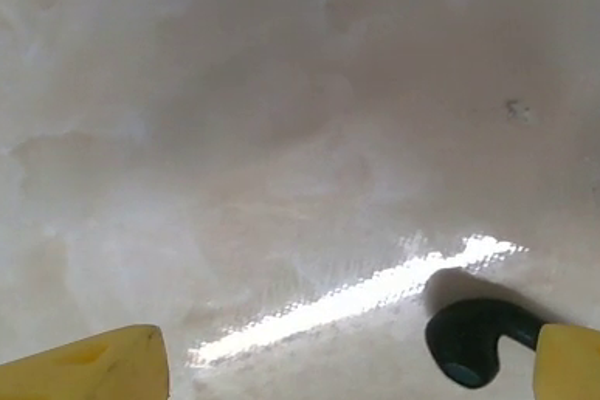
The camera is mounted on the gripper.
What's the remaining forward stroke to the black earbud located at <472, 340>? 2.1 cm
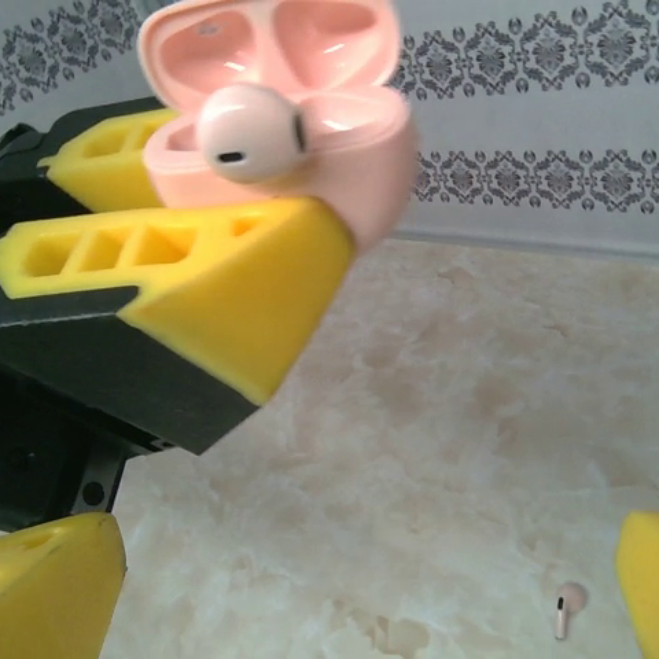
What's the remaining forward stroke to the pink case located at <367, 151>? 2.6 cm
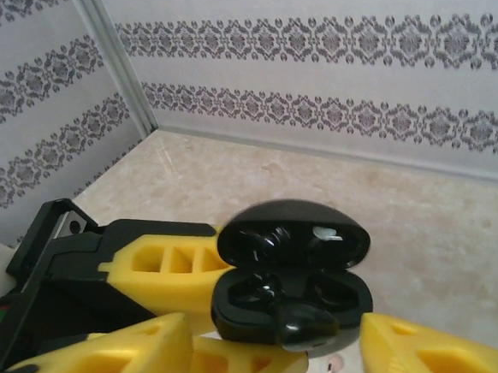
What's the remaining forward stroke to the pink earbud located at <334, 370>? 18.5 cm
